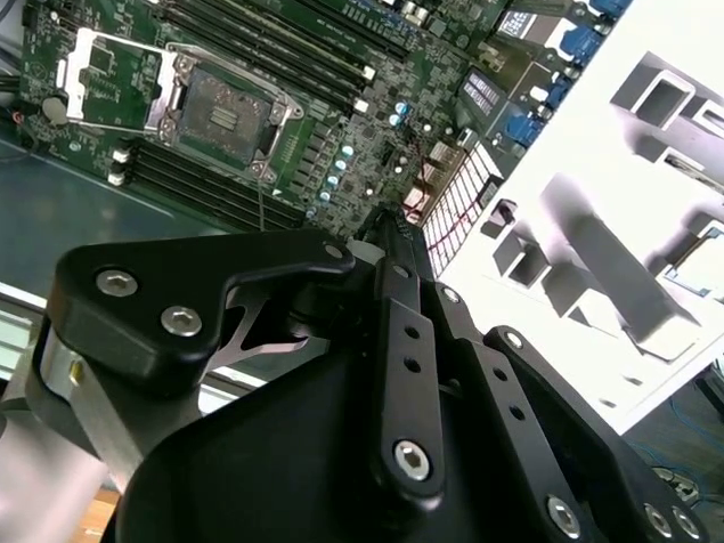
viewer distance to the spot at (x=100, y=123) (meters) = 0.34
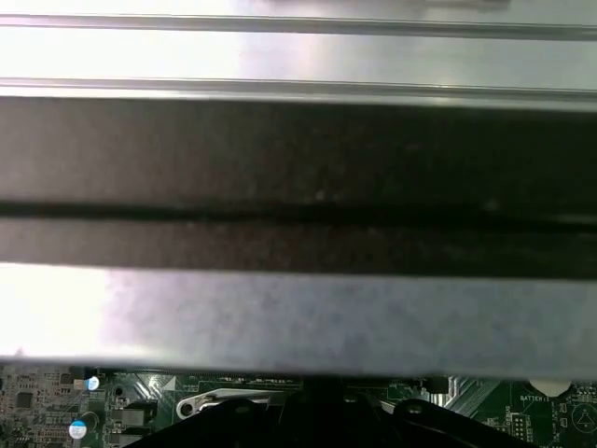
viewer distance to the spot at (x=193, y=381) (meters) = 0.17
